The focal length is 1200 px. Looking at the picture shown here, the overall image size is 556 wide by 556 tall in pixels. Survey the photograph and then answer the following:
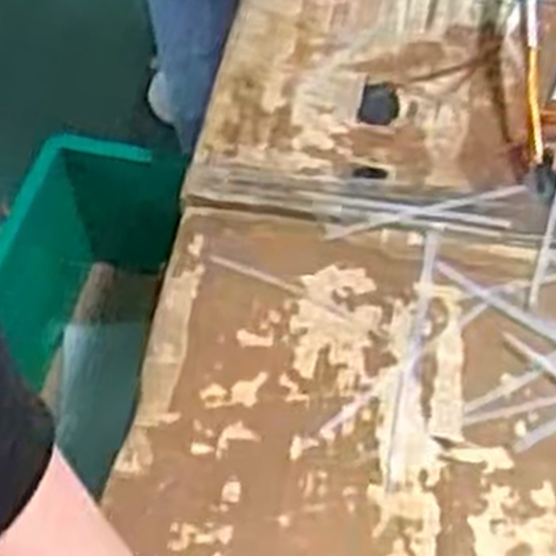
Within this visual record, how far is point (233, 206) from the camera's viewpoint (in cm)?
65.1

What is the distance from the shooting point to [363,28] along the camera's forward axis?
0.728 metres

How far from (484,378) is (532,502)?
0.068 meters

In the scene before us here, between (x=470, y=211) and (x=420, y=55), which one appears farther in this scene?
(x=420, y=55)

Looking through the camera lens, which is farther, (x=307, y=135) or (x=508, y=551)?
(x=307, y=135)

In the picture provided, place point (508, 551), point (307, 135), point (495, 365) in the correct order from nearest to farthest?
point (508, 551) < point (495, 365) < point (307, 135)

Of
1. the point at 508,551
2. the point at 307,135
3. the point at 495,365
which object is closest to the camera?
the point at 508,551

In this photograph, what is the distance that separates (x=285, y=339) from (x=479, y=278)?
106mm

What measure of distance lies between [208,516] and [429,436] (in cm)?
11.1

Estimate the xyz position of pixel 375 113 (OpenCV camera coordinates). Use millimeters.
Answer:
(56, -95, 690)

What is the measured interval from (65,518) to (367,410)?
0.260 metres

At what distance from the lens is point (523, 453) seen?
1.840 ft

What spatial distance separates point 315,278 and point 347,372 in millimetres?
56

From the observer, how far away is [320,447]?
1.868 ft

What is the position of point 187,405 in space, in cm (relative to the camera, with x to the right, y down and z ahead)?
(-4.4, 6.1, 58.2)

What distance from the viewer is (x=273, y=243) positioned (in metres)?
0.638

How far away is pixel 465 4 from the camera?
738mm

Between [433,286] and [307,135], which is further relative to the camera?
[307,135]

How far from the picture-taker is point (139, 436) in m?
0.577

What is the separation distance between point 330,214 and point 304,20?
0.148 meters

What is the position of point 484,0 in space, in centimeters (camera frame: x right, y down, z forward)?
(12.9, -17.3, 73.8)

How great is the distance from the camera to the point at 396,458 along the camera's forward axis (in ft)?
1.848

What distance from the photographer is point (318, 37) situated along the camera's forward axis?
0.721 meters
